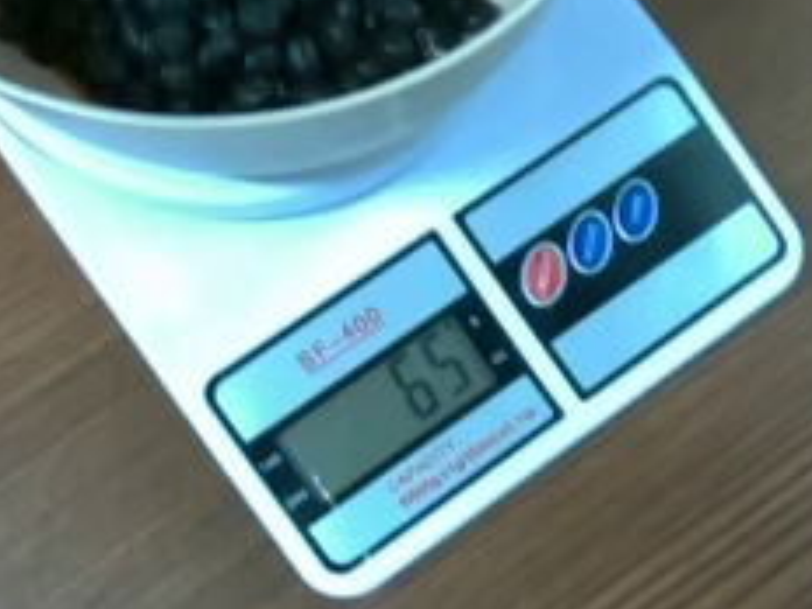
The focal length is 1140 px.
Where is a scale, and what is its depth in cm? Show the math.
Location: (404, 316)
Endpoints: (145, 354), (640, 5)
Span in pixels = √((640 − 145)² + (354 − 5)²) = 606 px
Physical span ≈ 15.0 cm
Depth = focal length × physical span / span in pixels = 1140 × 15.0 / 606 = 28.2 cm
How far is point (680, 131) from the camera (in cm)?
28.6
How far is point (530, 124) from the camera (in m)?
0.281
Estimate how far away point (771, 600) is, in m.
0.292
